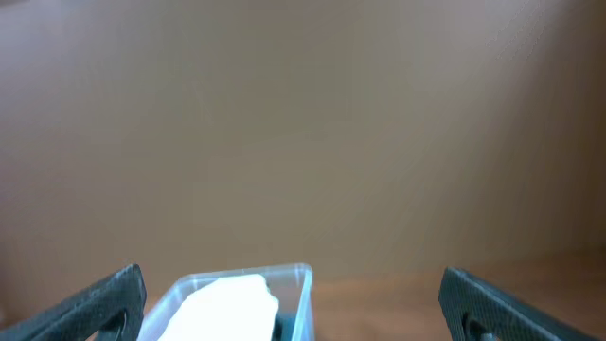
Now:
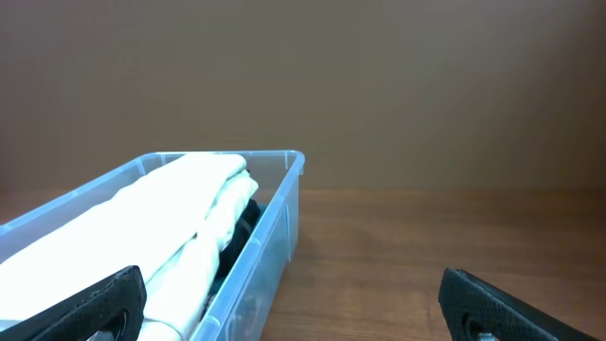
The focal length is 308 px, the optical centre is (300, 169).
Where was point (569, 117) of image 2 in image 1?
[514, 202]
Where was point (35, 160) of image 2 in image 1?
[72, 285]
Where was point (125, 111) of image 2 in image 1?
[153, 236]
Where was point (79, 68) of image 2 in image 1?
[114, 206]
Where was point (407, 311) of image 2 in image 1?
out of view
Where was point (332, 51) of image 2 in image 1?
[321, 174]
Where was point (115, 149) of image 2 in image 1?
[145, 267]
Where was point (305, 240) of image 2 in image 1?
[321, 339]
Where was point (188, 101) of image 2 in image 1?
[208, 223]
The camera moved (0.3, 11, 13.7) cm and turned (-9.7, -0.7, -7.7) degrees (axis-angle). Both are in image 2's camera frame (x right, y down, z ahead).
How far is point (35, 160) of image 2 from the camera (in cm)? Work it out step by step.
Match in image 1: (72, 285)
Lens distortion: small
Corrected for the turn = (72, 285) rotated by (9.7, 0.7, 7.7) degrees = (77, 199)
Parallax in x = 77 - 35 = 42 px
Pixels from centre = 77 - 300 = -223 px
Depth = (focal length * move right - pixels from centre * move ahead) / parallax = (308 * 0.3 - (-223) * 13.7) / 42 = (92.4 - (-3055.1)) / 42 = 3147.5 / 42 = 74.9 cm
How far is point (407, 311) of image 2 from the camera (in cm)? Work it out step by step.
Match in image 1: out of view, so can't triangulate
Depth: about 33.4 cm
